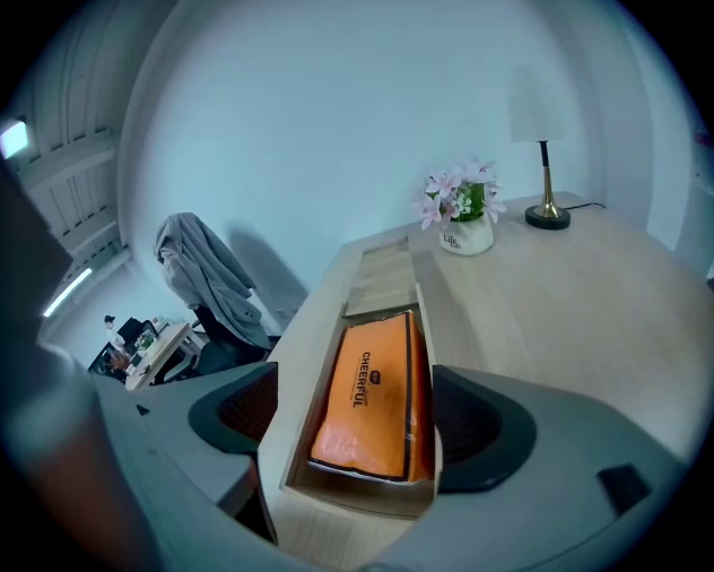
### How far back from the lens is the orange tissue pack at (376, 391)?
about 13 cm

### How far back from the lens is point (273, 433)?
about 19 cm

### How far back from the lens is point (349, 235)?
about 74 cm

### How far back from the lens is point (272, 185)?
about 67 cm

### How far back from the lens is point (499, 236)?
about 34 cm

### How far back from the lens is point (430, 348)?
about 14 cm

